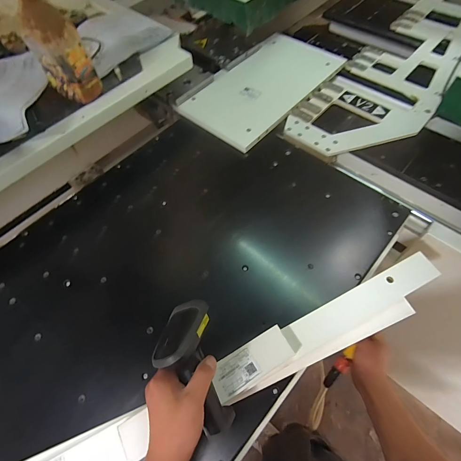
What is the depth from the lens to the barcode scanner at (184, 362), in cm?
38.1
